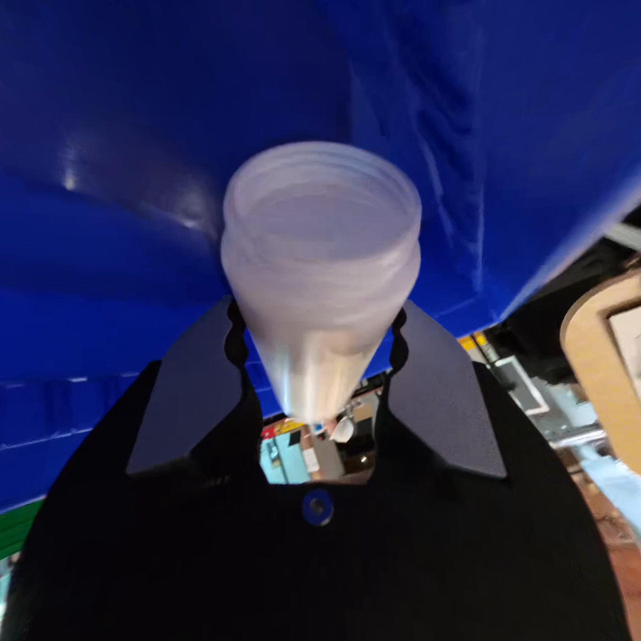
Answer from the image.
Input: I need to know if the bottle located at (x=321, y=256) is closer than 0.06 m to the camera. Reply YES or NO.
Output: NO.
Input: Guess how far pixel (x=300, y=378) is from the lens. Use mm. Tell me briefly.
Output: The camera sees pixel (x=300, y=378) at a depth of 133 mm.
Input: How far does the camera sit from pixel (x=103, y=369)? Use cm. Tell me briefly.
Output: Pixel (x=103, y=369) has a depth from the camera of 15.6 cm.
